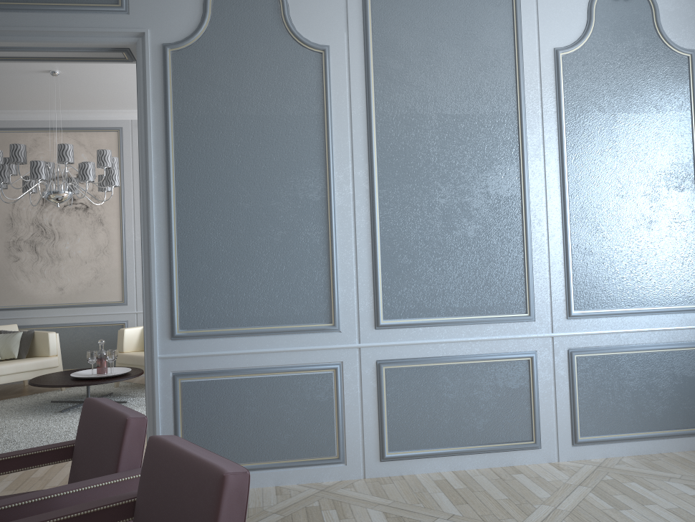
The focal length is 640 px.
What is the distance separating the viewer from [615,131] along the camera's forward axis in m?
3.42

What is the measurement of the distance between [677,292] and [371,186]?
5.81ft

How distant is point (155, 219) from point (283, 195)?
628 mm

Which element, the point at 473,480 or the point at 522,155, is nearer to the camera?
the point at 473,480

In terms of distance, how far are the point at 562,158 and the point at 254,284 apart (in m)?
1.74

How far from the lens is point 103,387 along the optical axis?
595cm

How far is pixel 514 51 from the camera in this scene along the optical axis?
132 inches

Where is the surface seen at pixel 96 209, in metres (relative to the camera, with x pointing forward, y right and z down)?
(6.51, -2.58, -0.53)

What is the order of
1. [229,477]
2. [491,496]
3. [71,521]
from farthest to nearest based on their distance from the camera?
[491,496] > [71,521] > [229,477]

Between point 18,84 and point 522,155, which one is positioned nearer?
point 522,155

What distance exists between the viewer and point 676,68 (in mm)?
3474

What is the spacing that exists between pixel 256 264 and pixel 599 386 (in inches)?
75.2

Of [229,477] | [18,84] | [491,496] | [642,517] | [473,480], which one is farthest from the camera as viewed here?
[18,84]

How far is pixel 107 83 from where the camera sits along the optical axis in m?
5.55

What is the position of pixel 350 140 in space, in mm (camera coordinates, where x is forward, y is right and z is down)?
(3214, 16, -610)

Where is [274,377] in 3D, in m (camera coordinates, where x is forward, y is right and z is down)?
(3.14, -0.36, 0.57)

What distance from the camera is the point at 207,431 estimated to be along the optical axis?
3.09 metres

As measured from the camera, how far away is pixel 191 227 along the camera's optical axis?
3.09 metres

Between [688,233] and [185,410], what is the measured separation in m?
2.81

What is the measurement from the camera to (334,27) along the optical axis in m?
3.20

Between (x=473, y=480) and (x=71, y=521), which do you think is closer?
(x=71, y=521)

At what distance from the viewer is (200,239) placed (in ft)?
10.2

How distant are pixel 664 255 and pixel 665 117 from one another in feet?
2.46
